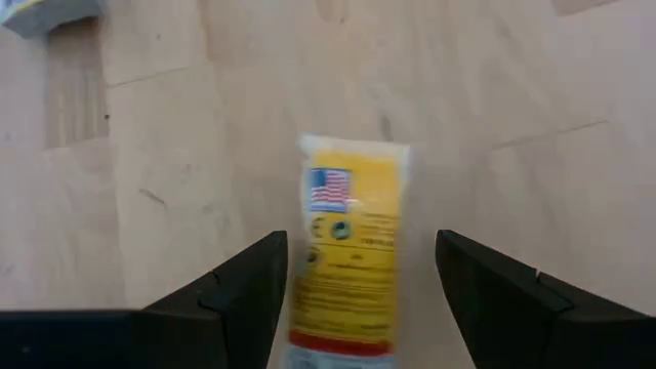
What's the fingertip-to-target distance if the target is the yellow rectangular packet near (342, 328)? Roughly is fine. 3 cm
